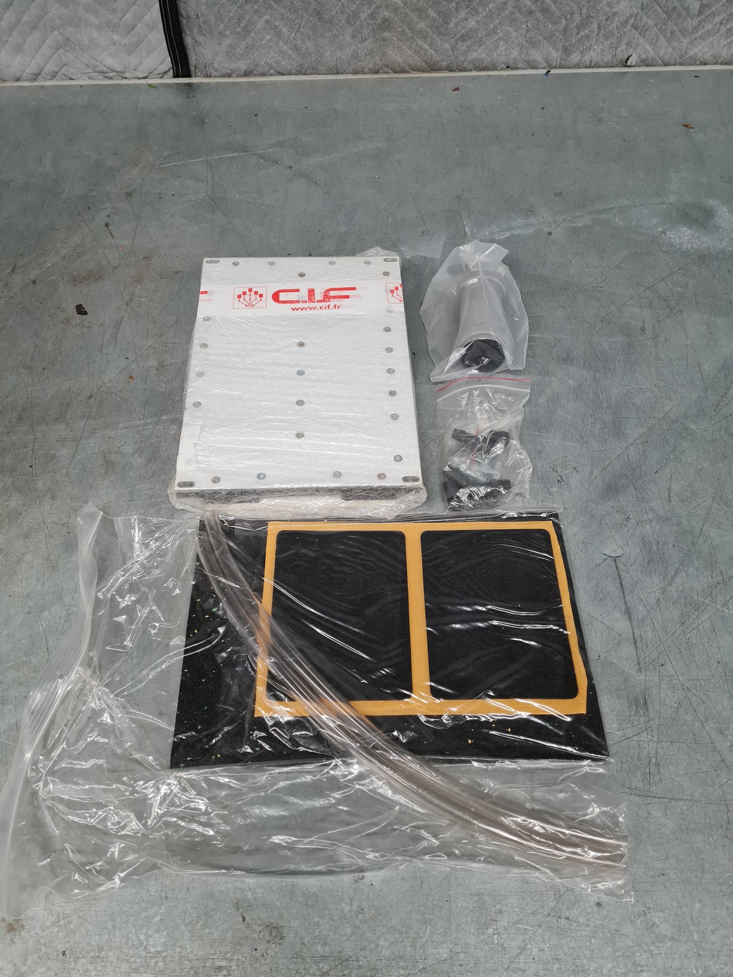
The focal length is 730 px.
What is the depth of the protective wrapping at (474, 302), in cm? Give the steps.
Opposite edges: (475, 240), (475, 372)
Actual span ≈ 14.7 cm
Span in pixels = 372 - 240 = 132 px
Depth = focal length × actual span / span in pixels = 730 × 14.7 / 132 = 81.3 cm
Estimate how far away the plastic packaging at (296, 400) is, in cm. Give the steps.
Opposite edges: (296, 258), (298, 519)
Actual span ≈ 26.7 cm
Span in pixels = √((298 - 296)² + (519 - 258)²) = 261 px
Depth = focal length × actual span / span in pixels = 730 × 26.7 / 261 = 74.7 cm
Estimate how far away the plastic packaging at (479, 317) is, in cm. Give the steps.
Opposite edges: (475, 240), (475, 373)
Actual span ≈ 14.7 cm
Span in pixels = 373 - 240 = 133 px
Depth = focal length × actual span / span in pixels = 730 × 14.7 / 133 = 80.7 cm
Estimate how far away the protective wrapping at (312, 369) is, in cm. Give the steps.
Opposite edges: (297, 257), (297, 518)
Actual span ≈ 26.7 cm
Span in pixels = 518 - 257 = 261 px
Depth = focal length × actual span / span in pixels = 730 × 26.7 / 261 = 74.7 cm
